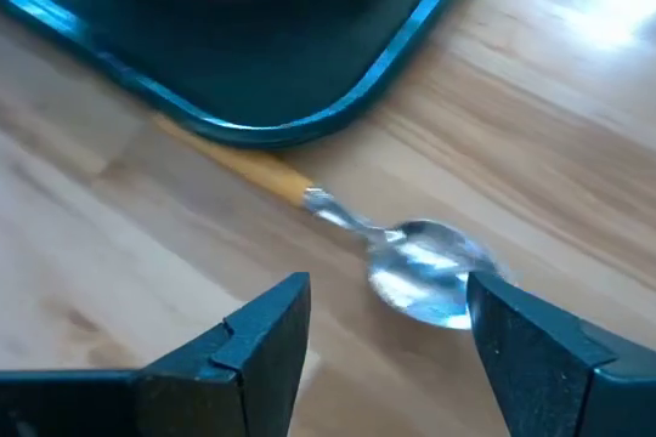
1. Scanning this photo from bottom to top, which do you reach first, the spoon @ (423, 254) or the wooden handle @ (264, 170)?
the spoon
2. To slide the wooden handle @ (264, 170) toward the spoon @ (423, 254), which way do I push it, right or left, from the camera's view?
right
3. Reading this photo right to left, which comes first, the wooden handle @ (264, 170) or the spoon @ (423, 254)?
the spoon
